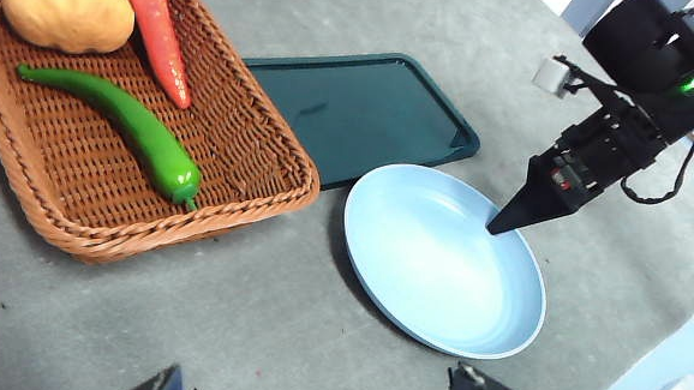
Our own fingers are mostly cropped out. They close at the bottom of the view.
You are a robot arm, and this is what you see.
what's the forward distance to the slender orange-red carrot at (156, 41) from the fingertips along the approach axis
[meters] Answer: Around 0.361 m.
Determine the left-right offset of the slender orange-red carrot at (156, 41) from the fingertips. [meters] Answer: Left: 0.130 m.
Is the gap between the fingertips and the round plate at (444, 259) smaller than 0.2 m? Answer: No.
How far are the gripper fingertips from the rounded yellow-orange fruit at (69, 11) in meters? Answer: Around 0.386 m.
How far to the side of the end effector does the brown woven wicker basket at (227, 207) lie in meters? Answer: Left: 0.058 m.
How far is it, along the gripper's heading, from the fingertips to the brown woven wicker basket at (227, 207) in meters? Answer: Around 0.222 m.
